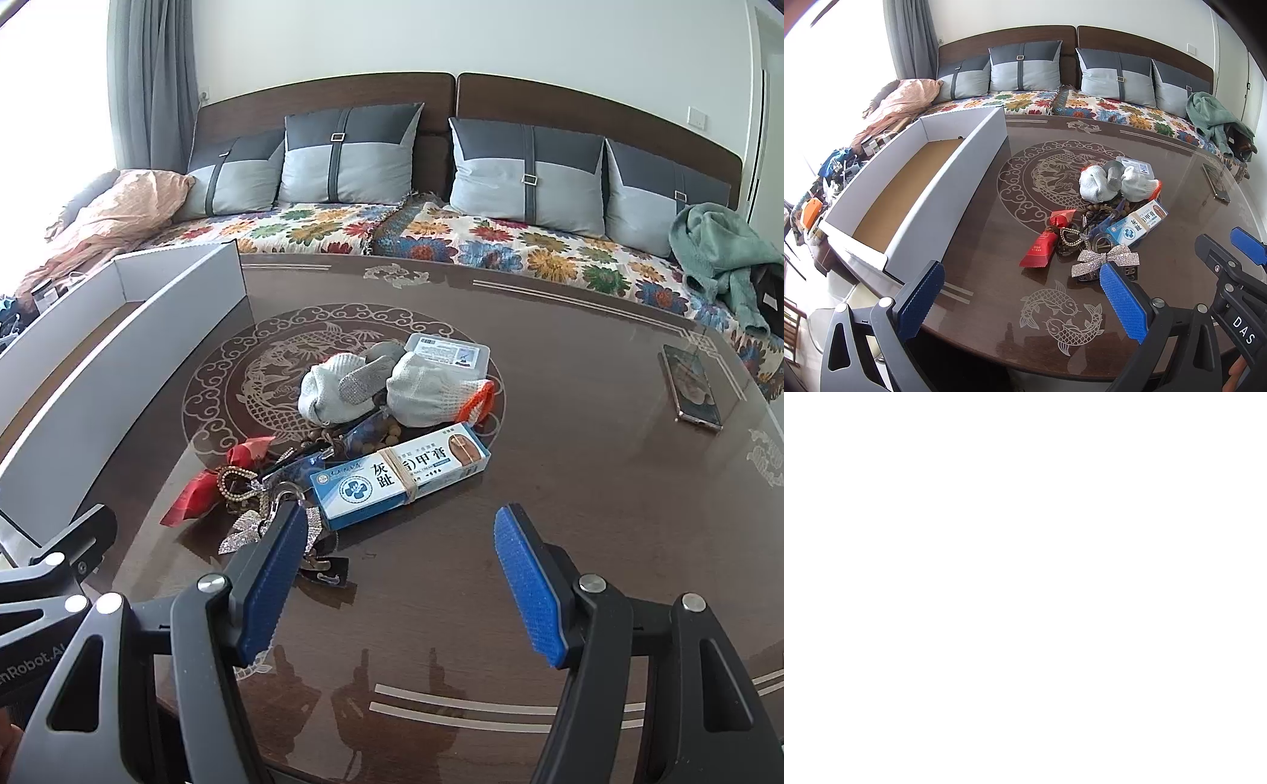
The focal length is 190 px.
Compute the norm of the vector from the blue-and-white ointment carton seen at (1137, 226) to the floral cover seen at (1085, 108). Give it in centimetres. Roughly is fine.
Just about 84 centimetres.
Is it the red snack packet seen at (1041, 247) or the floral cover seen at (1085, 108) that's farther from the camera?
The farther one is the floral cover.
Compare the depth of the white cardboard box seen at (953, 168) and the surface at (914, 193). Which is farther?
It would be the surface at (914, 193).
